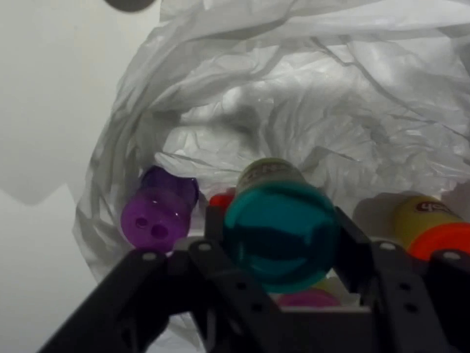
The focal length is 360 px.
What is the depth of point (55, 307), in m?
0.366
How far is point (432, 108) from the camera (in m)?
0.222
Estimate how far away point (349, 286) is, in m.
0.138
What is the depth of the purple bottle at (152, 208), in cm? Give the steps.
Actual size ≈ 4.2 cm
Edges: (128, 201), (190, 221)
Size in the image = √((190 - 128)² + (221 - 201)²) = 65 px
Distance = focal length · actual size / size in the image = 360 · 4.2 / 65 = 23.3 cm
